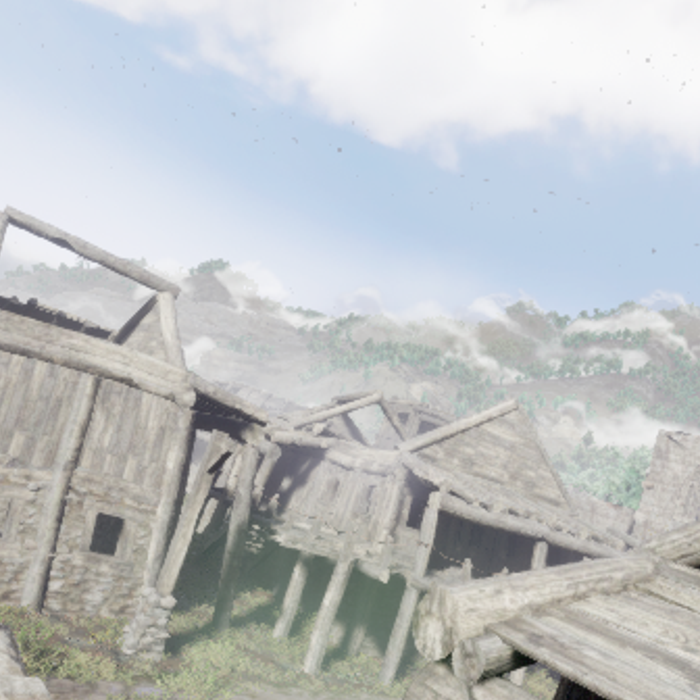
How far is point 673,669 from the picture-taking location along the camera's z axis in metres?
3.63

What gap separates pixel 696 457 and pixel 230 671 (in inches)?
1102

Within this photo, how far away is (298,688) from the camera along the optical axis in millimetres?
14654

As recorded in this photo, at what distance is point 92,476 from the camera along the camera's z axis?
15.5 m

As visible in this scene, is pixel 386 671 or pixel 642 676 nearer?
pixel 642 676

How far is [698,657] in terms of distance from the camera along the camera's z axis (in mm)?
3793

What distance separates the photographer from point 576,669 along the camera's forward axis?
3536mm

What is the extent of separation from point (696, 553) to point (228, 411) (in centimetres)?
1391

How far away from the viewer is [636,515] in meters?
34.2

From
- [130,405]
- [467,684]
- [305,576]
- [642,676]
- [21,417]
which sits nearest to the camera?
[642,676]

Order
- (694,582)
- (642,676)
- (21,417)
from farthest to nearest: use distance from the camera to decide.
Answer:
1. (21,417)
2. (694,582)
3. (642,676)

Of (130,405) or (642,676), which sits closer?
(642,676)

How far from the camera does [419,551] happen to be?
1804cm

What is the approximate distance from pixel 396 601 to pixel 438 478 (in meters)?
4.29

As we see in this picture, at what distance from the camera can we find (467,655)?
12.8ft

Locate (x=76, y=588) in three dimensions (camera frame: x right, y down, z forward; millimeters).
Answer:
(-5969, 5333, 15202)

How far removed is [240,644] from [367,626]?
424cm

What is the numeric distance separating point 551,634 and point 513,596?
0.37 meters

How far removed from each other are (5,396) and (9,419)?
1.61 feet

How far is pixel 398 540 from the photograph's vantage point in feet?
66.5

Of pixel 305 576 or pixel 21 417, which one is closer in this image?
pixel 21 417

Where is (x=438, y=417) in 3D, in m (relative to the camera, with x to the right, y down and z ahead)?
(6.22, 4.77, 44.96)

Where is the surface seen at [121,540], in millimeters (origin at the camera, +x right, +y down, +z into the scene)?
(-5232, 4508, 15973)
